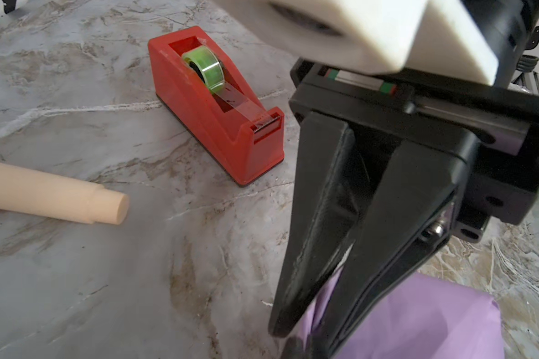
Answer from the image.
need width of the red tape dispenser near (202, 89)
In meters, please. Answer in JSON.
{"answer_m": 0.075}
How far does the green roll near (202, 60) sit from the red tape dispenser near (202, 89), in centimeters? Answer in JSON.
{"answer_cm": 2.4}
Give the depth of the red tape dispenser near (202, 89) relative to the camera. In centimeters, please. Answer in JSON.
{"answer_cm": 28.2}
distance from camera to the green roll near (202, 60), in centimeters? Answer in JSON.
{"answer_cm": 28.1}
